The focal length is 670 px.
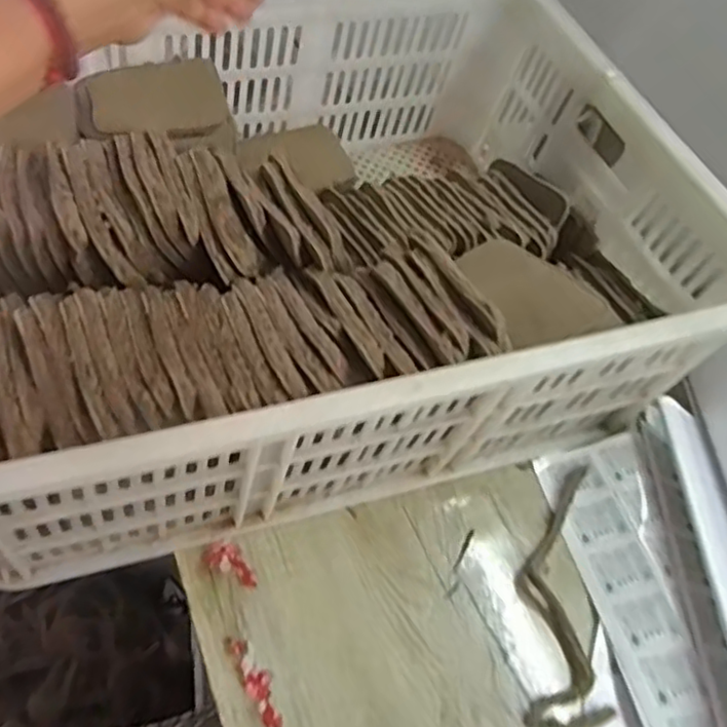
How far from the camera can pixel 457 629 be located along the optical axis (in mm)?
536

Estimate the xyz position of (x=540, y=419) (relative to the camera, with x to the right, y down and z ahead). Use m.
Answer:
(0.135, 0.043, 0.563)

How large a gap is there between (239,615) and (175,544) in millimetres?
72

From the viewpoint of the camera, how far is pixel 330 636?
513 mm

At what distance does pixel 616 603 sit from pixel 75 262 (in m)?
0.484

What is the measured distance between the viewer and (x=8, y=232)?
415 mm

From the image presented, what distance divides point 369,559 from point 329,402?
0.220m

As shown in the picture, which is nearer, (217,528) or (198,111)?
(217,528)

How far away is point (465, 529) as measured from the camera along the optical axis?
1.916 feet

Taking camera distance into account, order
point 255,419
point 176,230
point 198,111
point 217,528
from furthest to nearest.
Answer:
point 198,111
point 217,528
point 176,230
point 255,419

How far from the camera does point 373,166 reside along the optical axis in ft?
2.652

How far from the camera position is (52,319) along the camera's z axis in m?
0.394

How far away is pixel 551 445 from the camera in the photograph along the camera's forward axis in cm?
63.5

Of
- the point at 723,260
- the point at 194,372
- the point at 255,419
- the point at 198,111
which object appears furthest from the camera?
the point at 198,111

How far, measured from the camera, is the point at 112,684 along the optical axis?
729mm

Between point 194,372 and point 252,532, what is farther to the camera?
point 252,532

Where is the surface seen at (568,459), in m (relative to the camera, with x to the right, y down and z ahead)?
(0.174, 0.084, 0.631)

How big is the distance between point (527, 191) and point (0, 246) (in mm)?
477

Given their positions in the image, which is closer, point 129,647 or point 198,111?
point 198,111

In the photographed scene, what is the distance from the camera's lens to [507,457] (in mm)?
621

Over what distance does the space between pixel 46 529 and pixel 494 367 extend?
1.001 ft

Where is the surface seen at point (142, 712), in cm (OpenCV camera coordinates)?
(-24.3, 38.0, 71.2)

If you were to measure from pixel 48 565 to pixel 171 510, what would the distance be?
0.356 feet
